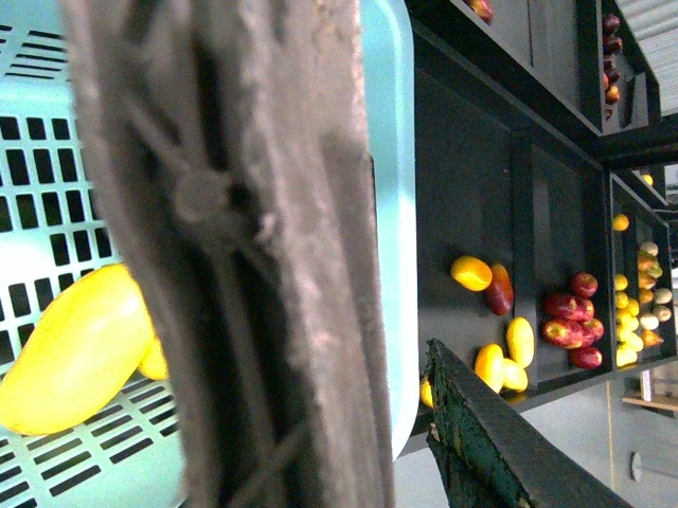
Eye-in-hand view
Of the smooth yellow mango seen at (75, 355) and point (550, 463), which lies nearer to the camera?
Point (550, 463) sits closer.
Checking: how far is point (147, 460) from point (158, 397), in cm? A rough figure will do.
About 5 centimetres apart.
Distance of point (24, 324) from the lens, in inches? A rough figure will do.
Point (24, 324) sits about 10 inches away.
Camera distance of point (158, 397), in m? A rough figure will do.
Looks like 0.28 metres.
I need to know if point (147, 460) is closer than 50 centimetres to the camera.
yes
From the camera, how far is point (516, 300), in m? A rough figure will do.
Roughly 0.99 metres from the viewpoint.
